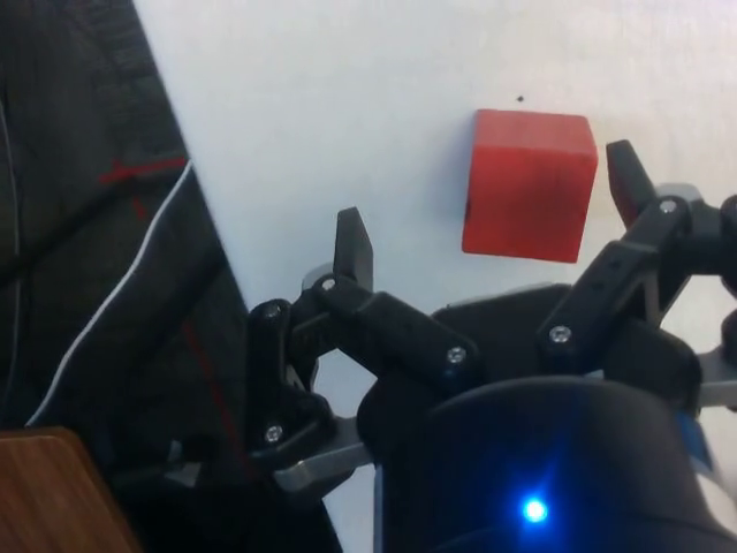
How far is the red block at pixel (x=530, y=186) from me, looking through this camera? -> 11.1 in
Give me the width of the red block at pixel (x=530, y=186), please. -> 1.9 in
